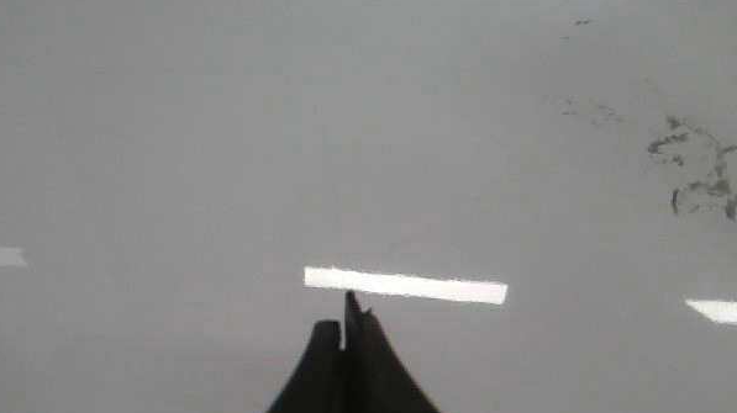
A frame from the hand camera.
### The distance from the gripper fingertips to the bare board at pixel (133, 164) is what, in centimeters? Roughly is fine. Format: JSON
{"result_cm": 27}

